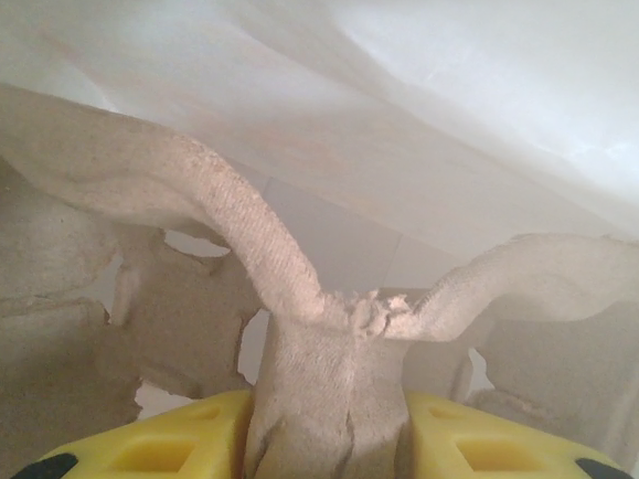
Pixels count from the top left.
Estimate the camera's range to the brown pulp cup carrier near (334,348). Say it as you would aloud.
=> Seventy-five millimetres
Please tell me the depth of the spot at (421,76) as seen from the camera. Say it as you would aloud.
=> Two hundred fourteen millimetres
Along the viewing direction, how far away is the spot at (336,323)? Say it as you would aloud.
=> Seventy-four millimetres
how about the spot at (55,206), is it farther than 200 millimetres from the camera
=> No
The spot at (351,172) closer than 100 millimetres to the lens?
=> No
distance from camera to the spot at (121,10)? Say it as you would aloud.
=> One hundred ninety-four millimetres
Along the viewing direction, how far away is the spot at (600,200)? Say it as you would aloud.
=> Two hundred sixteen millimetres
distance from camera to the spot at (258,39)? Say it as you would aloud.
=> Two hundred three millimetres
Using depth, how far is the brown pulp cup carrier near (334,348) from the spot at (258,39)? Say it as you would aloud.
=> One hundred seventy-three millimetres
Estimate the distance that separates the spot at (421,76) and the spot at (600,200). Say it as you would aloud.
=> One hundred nine millimetres
